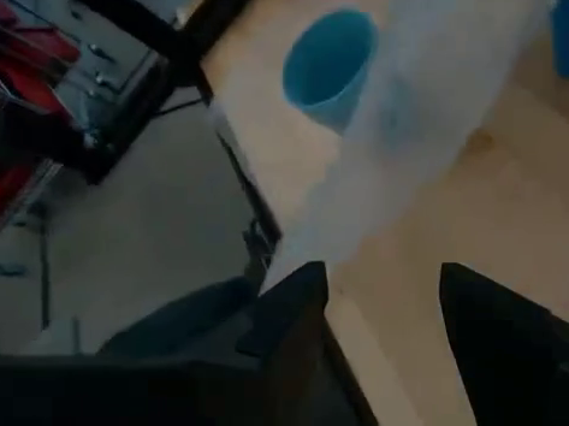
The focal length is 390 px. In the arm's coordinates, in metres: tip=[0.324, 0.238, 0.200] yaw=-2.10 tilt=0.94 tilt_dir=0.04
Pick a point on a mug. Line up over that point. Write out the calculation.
Mug: at (331, 67)
Going straight down, the gripper lands at: (535, 331)
Error right in the picture ≈ -0.114 m
Error up in the picture ≈ 0.224 m
Picture right, in the arm's axes = (cos(yaw), sin(yaw)) = (cos(-2.10), sin(-2.10)) = (-0.505, -0.863)
Picture up, in the arm's axes = (-sin(yaw), cos(yaw)) = (0.863, -0.505)
Move = error right · picture right + error up · picture up = -0.114 · (-0.505, -0.863) + 0.224 · (0.863, -0.505) = (0.251, -0.015) m
New position = tip + move = (0.324, 0.238) + (0.251, -0.015) = (0.575, 0.223) m
Length of the move = √(0.251² + (-0.015)²) = 0.251 m
Lined up already (within 0.02 m)? 0.251 ≥ 0.02, so no
